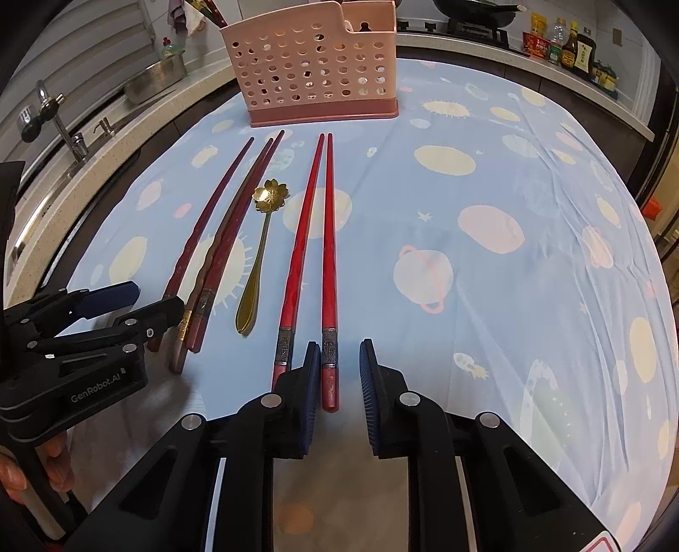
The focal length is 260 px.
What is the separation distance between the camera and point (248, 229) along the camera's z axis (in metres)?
0.177

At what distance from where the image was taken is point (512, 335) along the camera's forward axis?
117mm

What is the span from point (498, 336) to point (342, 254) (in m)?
0.101

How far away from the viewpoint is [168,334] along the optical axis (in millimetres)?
141

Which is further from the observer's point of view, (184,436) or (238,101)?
(238,101)

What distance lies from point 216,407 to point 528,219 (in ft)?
0.772

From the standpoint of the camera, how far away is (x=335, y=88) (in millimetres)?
222

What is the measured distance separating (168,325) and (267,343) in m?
0.061

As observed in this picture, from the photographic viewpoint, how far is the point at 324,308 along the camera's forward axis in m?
0.137

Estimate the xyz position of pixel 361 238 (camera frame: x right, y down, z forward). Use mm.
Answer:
(12, -29, 160)

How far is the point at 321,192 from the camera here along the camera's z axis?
187 mm

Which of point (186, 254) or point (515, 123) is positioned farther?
point (515, 123)

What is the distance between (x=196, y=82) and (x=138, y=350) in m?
0.579

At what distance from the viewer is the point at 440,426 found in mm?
64

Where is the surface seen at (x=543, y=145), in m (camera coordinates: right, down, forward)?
(0.240, -0.166, 0.209)

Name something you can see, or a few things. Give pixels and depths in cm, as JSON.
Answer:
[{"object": "tablecloth", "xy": [509, 221], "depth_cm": 15.5}, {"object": "gold flower-bowl spoon", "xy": [259, 254], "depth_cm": 16.4}, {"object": "pink perforated utensil holder", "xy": [316, 63], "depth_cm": 19.7}]

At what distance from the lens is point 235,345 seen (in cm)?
13.4
